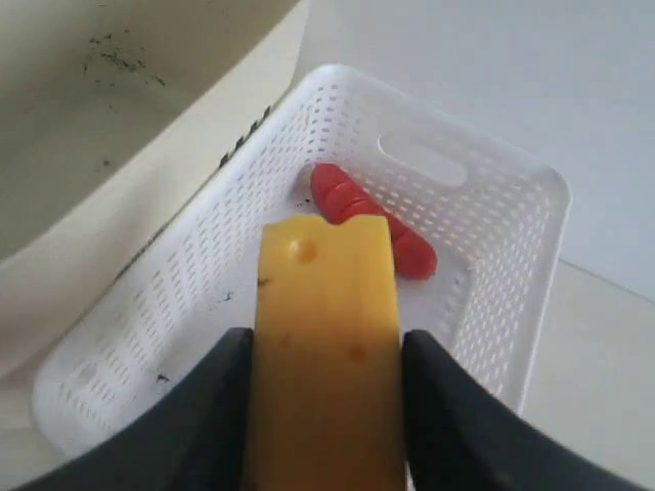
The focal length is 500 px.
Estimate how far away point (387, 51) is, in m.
0.279
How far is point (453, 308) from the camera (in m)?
0.295
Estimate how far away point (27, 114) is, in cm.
31.5
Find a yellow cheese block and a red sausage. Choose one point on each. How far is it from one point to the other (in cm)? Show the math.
Yellow cheese block: at (325, 297), depth: about 11.1 cm
Red sausage: at (411, 254), depth: about 29.2 cm
Difference across the image: about 5.0 cm
Depth difference = 29.2 - 11.1 = 18.1 cm
Straight-line distance = sqrt(difference across the image^2 + depth difference^2) = sqrt(5.0^2 + 18.1^2) = 18.8 cm
